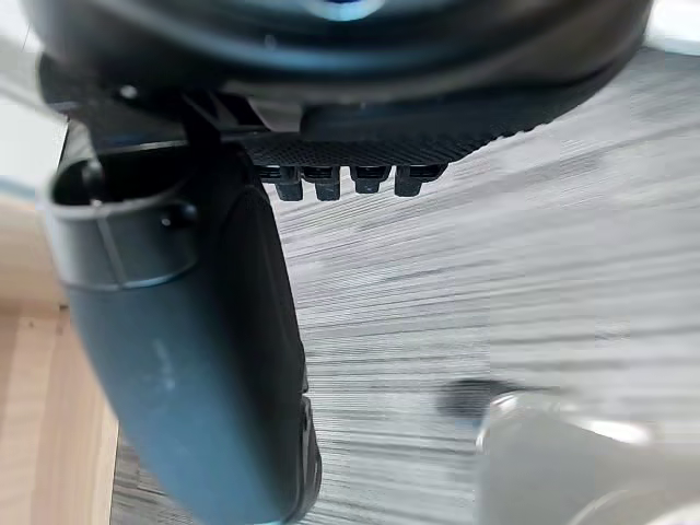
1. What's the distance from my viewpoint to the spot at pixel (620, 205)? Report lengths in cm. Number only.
48.5
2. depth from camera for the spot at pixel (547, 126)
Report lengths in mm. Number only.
559
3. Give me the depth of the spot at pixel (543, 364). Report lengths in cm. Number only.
49.7
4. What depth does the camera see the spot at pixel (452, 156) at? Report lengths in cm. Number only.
8.1
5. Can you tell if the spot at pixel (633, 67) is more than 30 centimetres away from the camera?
yes
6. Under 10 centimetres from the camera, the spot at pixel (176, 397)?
yes
